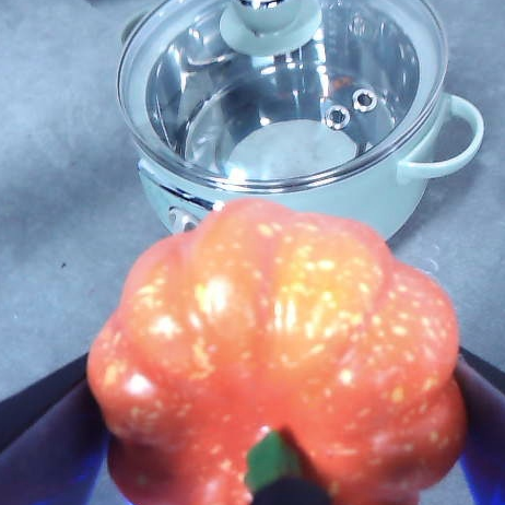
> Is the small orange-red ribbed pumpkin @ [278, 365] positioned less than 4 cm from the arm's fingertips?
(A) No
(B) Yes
A
